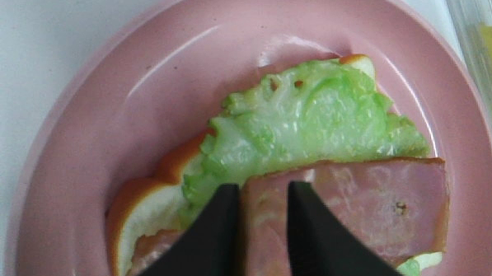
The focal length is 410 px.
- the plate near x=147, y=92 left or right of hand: left
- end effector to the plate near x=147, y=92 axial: 4 centimetres
